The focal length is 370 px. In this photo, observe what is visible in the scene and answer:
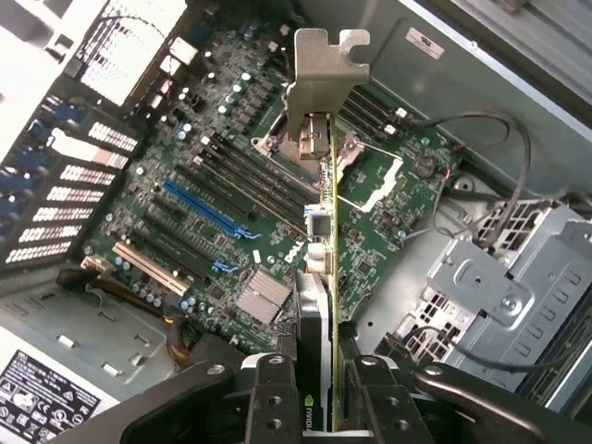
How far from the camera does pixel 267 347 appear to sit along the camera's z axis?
0.39 metres

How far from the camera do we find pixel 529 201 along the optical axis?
1.139 ft

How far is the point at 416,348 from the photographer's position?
0.37 metres

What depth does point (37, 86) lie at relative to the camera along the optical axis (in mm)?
227

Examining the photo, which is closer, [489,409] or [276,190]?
[489,409]

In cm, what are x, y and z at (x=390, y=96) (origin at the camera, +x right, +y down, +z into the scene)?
(10.0, -13.6, 38.0)

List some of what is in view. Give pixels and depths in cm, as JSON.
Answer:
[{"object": "silver bracket", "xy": [325, 74], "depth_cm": 11.5}]

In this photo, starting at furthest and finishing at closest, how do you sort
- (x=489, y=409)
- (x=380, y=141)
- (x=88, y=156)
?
(x=380, y=141) → (x=88, y=156) → (x=489, y=409)

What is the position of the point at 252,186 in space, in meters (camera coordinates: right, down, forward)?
(-0.044, -0.041, 0.375)

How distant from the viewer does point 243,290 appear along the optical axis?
14.99 inches

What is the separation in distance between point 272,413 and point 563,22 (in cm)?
52.0

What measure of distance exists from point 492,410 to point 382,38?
0.978 feet

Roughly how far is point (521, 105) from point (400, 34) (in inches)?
4.19

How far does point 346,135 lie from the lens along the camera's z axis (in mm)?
381

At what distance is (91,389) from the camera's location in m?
0.24

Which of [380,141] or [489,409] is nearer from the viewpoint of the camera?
[489,409]

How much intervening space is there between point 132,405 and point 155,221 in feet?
1.05

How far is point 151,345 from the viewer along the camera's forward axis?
1.083 ft
